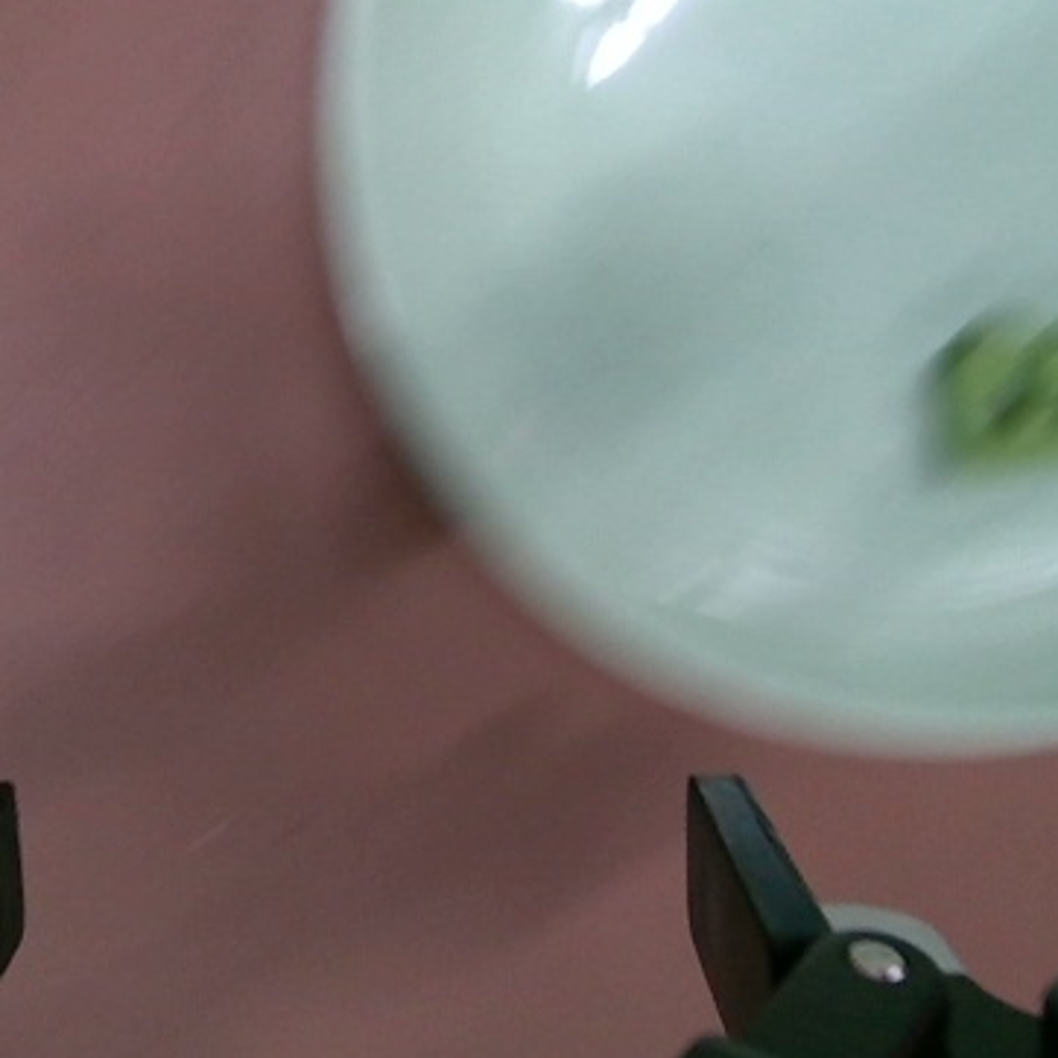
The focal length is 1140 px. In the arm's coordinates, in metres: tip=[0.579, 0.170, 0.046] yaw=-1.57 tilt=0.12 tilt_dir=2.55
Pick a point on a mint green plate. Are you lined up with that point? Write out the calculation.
Mint green plate: pixel (793, 33)
Where the gripper would land: (384, 649)
Offset right in the picture ≈ 0.069 m
Offset up in the picture ≈ 0.110 m
Picture right, in the arm's axes = (cos(yaw), sin(yaw)) = (cos(-1.57), sin(-1.57)) = (0.001, -1.000)
Picture up, in the arm's axes = (-sin(yaw), cos(yaw)) = (1.000, 0.001)
Move = offset right · picture right + offset up · picture up = 0.069 · (0.001, -1.000) + 0.110 · (1.000, 0.001) = (0.110, -0.069) m
Target = tip + move = (0.579, 0.170) + (0.110, -0.069) = (0.689, 0.101) m
Length of the move = √(0.110² + (-0.069)²) = 0.130 m
Lined up (within 0.02 m)? 0.130 ≥ 0.02, so no
